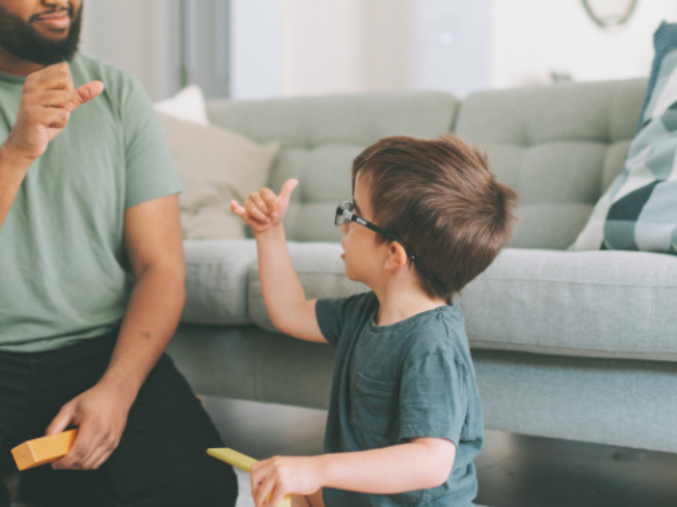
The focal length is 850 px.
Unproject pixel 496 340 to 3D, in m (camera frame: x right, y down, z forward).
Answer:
(0.24, 0.13, 1.31)

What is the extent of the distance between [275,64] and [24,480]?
115 inches

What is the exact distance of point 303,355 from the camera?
1.54 metres

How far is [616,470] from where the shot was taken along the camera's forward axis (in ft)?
5.18

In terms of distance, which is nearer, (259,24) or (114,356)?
(114,356)

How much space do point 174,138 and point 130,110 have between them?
2.45ft

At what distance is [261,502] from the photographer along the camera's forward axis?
29.8 inches

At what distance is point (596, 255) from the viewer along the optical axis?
1326 mm

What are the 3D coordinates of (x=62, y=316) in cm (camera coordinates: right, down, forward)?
(-40, 9, 121)

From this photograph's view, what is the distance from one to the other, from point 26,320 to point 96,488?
0.84ft

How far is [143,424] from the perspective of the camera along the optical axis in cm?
118

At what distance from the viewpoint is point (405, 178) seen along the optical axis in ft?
3.06

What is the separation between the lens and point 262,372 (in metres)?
1.60

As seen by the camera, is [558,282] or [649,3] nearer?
[558,282]

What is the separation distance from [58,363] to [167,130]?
3.31 ft

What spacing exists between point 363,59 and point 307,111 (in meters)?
1.88

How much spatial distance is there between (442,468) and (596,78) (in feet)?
13.6

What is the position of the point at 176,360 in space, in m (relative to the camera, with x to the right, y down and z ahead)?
(-0.32, 0.22, 1.69)

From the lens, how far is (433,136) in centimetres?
207

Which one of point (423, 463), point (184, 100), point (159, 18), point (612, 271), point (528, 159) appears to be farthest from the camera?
point (159, 18)

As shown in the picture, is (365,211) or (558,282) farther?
(558,282)

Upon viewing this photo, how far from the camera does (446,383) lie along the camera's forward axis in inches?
34.4

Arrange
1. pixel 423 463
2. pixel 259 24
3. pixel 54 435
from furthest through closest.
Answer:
pixel 259 24 > pixel 54 435 > pixel 423 463
